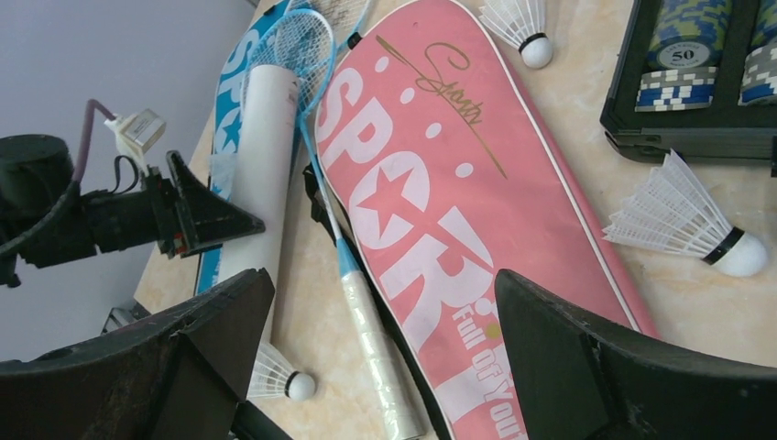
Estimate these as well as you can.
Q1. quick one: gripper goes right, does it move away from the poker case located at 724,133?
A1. no

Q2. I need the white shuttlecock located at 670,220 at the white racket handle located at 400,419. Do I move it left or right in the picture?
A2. left

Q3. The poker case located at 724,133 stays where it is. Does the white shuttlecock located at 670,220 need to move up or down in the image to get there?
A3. up

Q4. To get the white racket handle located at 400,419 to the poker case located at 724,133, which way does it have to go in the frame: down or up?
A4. up

